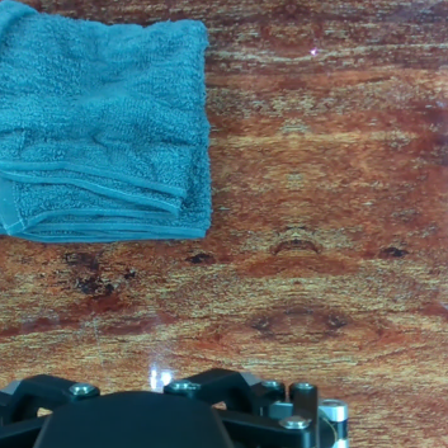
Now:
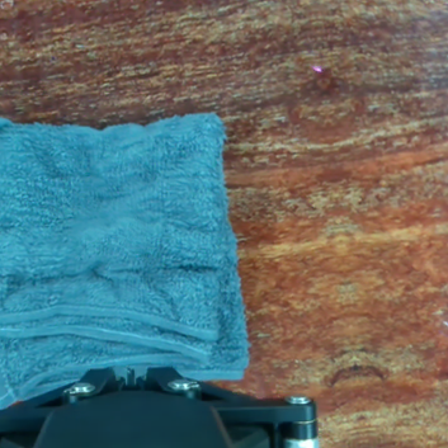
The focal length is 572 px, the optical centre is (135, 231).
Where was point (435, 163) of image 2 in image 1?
[376, 81]
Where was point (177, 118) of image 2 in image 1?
[169, 22]
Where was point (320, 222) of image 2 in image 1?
[278, 121]
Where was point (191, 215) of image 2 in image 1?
[173, 96]
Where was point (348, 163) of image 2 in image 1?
[305, 75]
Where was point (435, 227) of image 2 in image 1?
[371, 134]
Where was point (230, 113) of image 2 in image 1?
[214, 25]
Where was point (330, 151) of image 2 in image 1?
[291, 64]
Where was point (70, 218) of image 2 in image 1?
[78, 94]
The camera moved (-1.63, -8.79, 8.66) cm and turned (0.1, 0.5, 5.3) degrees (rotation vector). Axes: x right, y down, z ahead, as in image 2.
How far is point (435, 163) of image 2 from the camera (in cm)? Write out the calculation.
In image 1: (376, 81)
Lens distortion: small
Without the rotation = (376, 81) rotated by (-0.1, -0.5, -5.3) degrees = (355, 61)
Shift in y = 61 - 163 = -102 px
Pixels from centre = 61 - 231 = -170 px
Depth = (focal length * move down - pixels from centre * move ahead) / shift = (572 * (-8.79) - (-170) * 8.66) / (-102) = (-5027.88 - (-1472.2)) / (-102) = -3555.68 / (-102) = 34.9 cm
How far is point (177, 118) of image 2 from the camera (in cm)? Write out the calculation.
In image 1: (169, 22)
Lens distortion: small
Without the rotation = (169, 22) rotated by (-0.1, -0.5, -5.3) degrees = (145, 21)
Shift in y = 21 - 118 = -97 px
Pixels from centre = 21 - 231 = -210 px
Depth = (focal length * move down - pixels from centre * move ahead) / shift = (572 * (-8.79) - (-210) * 8.66) / (-97) = (-5027.88 - (-1818.6)) / (-97) = -3209.28 / (-97) = 33.1 cm
